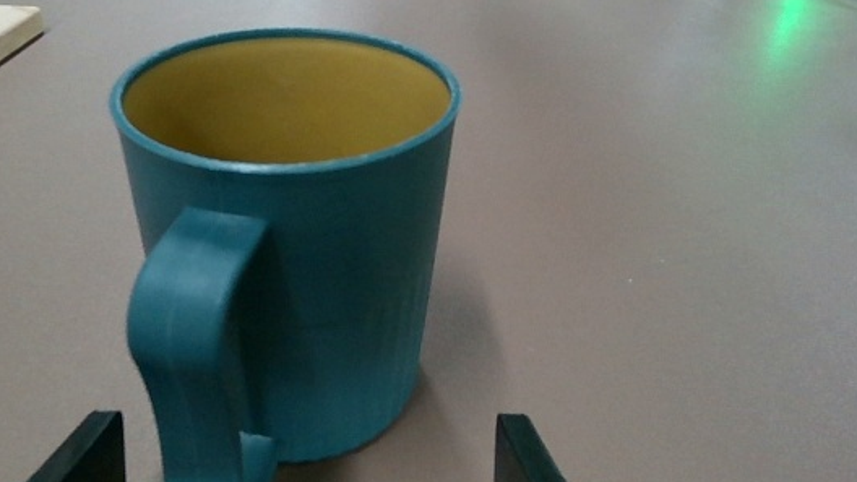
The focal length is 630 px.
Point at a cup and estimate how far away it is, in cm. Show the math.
Location: (288, 148)
Opposite edges: (280, 29), (311, 460)
Size in pixels = sqrt((311 - 280)^2 + (460 - 29)^2) = 432 px
True size ≈ 11.9 cm
Depth = focal length * true size / size in pixels = 630 * 11.9 / 432 = 17.4 cm
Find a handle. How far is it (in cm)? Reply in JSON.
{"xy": [182, 330], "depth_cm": 10.7}
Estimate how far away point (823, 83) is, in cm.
42.2
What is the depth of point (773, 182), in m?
0.306
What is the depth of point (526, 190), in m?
0.290
